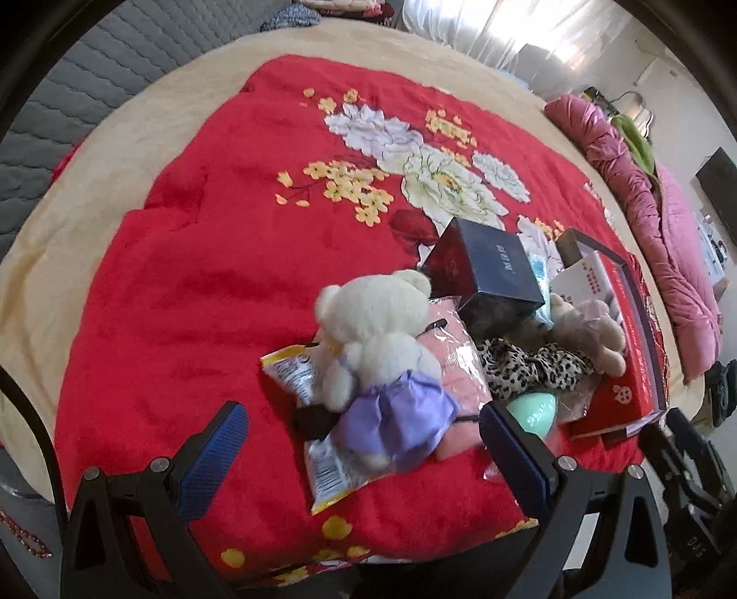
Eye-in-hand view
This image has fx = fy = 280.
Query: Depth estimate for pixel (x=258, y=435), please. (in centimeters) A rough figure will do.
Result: About 16 centimeters.
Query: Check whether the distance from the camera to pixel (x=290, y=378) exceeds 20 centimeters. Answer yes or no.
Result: No.
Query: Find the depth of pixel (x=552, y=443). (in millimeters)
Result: About 206 millimeters.
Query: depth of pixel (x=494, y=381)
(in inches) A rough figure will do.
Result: About 7 inches.
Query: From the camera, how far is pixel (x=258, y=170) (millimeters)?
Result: About 237 millimeters.
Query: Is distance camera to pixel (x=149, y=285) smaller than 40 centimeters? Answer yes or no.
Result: Yes.
